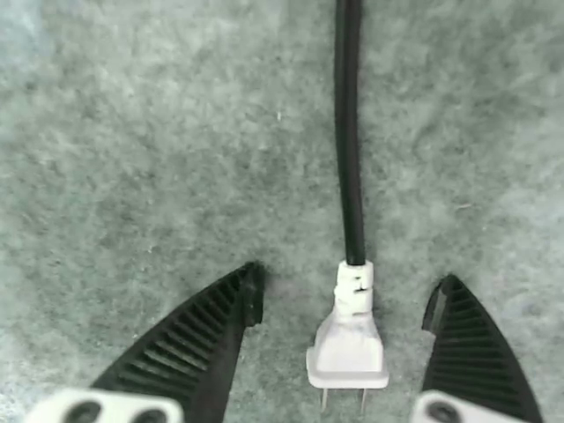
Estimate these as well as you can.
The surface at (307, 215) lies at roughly 109 millimeters from the camera.
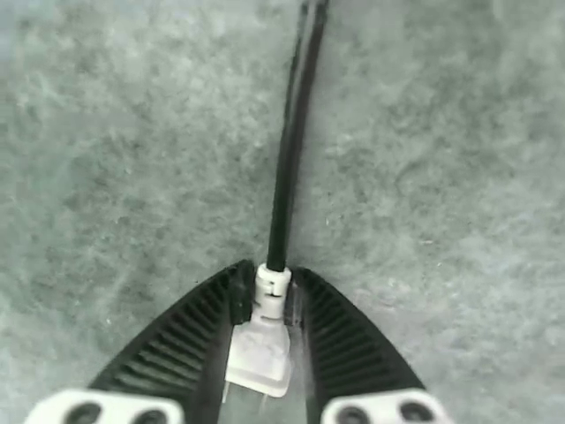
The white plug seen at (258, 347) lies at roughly 120 millimeters from the camera.
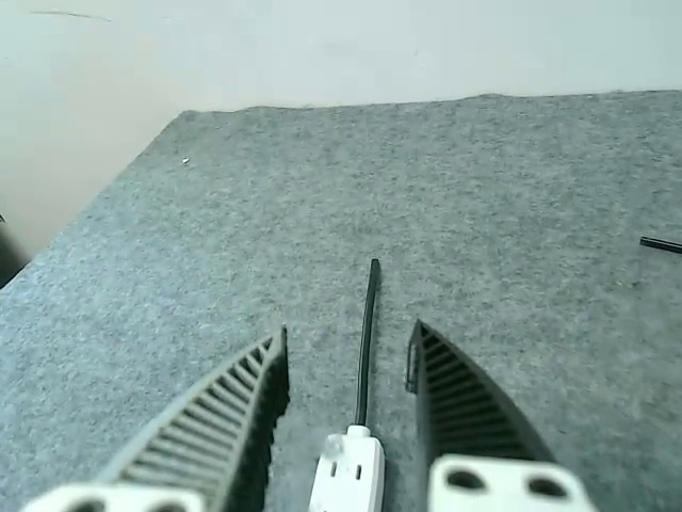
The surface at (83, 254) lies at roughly 440 millimeters from the camera.
